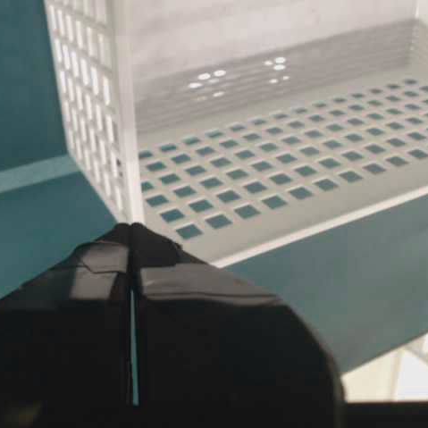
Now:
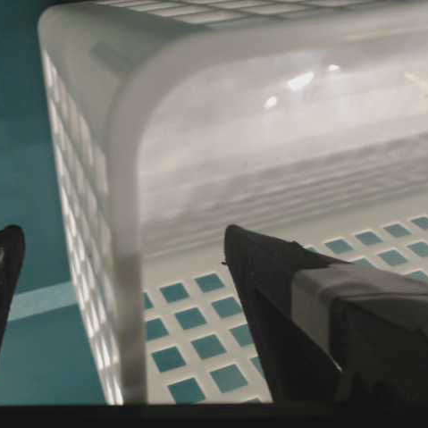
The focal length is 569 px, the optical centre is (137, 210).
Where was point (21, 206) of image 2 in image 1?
[30, 94]
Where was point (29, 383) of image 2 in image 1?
[38, 241]
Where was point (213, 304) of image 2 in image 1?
[170, 158]
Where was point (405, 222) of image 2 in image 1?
[305, 107]
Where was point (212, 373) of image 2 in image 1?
[172, 196]
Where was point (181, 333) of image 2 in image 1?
[150, 175]
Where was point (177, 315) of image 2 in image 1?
[146, 166]
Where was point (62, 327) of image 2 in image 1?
[61, 193]
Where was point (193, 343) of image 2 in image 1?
[158, 179]
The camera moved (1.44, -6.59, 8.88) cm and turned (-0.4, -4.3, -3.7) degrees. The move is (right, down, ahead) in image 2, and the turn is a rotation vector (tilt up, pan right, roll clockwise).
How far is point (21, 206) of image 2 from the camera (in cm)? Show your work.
Match in image 1: (30, 94)
Lens distortion: small
Without the rotation = (30, 94) rotated by (0.4, 4.3, 3.7) degrees = (81, 86)
Shift in y = 86 - 206 = -120 px
Pixels from centre = 86 - 210 = -124 px
Depth = (focal length * move down - pixels from centre * move ahead) / shift = (569 * (-6.59) - (-124) * 8.88) / (-120) = (-3749.71 - (-1101.12)) / (-120) = -2648.59 / (-120) = 22.1 cm
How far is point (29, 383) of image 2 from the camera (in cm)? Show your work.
Match in image 1: (38, 241)
Lens distortion: small
Without the rotation = (38, 241) rotated by (0.4, 4.3, 3.7) degrees = (80, 232)
Shift in y = 232 - 383 = -151 px
Pixels from centre = 232 - 210 = 22 px
Depth = (focal length * move down - pixels from centre * move ahead) / shift = (569 * (-6.59) - 22 * 8.88) / (-151) = (-3749.71 - 195.36) / (-151) = -3945.07 / (-151) = 26.1 cm
